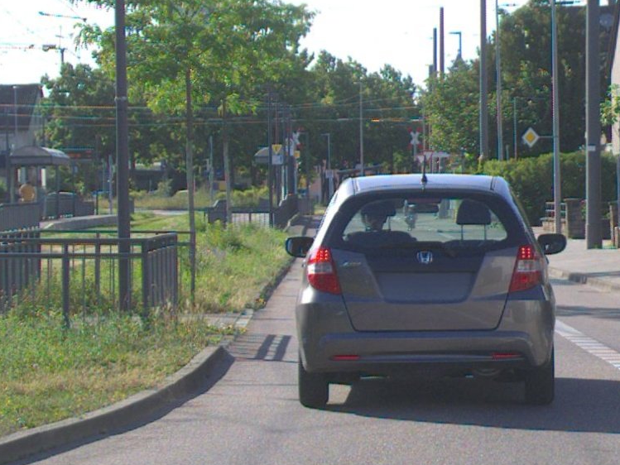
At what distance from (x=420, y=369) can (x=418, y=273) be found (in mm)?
586

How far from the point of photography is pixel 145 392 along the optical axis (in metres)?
18.7

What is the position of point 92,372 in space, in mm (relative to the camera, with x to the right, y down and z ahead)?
(-1532, 980, 20031)

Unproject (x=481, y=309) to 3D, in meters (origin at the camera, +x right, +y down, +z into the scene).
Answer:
(1.04, 0.46, 17.29)

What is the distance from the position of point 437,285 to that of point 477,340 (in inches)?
16.8

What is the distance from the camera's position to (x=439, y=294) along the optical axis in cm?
1707

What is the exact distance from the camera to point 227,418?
17.9 m

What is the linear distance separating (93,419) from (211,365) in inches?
193

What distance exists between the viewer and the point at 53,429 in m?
16.0

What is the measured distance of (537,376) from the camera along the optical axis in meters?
17.3

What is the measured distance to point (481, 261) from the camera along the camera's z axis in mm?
17469

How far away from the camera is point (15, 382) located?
19.1 m

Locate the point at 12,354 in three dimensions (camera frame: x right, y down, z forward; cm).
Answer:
(-213, 87, 2048)

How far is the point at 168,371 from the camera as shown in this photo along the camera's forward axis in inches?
810

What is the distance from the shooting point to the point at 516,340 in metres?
17.2
